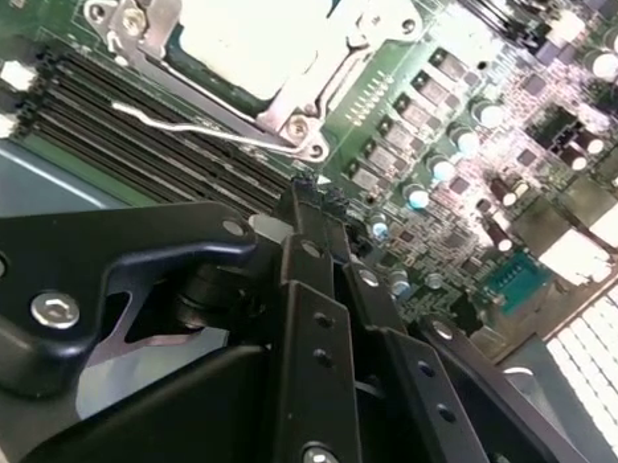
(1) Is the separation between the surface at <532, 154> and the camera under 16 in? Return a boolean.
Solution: true
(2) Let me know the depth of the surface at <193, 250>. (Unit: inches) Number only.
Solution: 3.9
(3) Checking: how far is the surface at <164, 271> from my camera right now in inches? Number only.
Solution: 3.8
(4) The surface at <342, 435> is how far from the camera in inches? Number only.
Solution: 2.7
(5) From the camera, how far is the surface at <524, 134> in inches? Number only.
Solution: 8.4
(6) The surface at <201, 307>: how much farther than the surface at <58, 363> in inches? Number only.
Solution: 1.6
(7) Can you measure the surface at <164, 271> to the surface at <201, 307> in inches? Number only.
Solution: 0.5
